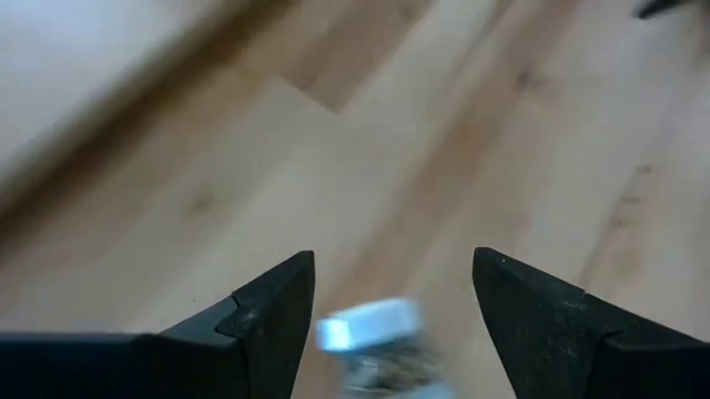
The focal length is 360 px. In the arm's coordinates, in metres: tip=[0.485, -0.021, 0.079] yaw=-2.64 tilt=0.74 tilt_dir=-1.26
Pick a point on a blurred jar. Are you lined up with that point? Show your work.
Blurred jar: pixel (372, 338)
Spot straight below the gripper: (352, 296)
Gap right in the image ≈ 0.009 m
Gap up in the image ≈ -0.020 m
Image right, in the arm's axes = (cos(yaw), sin(yaw)) = (cos(-2.64), sin(-2.64)) = (-0.877, -0.481)
Image up, in the arm's axes = (-sin(yaw), cos(yaw)) = (0.481, -0.877)
Move = gap right * image right + gap up * image up = 0.009 * (-0.877, -0.481) + (-0.020) * (0.481, -0.877) = (-0.018, 0.013) m
New position = tip + move = (0.485, -0.021) + (-0.018, 0.013) = (0.467, -0.008) m
Distance to move = sqrt((-0.018)^2 + 0.013^2) = 0.022 m
Lined up (within 0.02 m)? 0.022 >= 0.02, so no
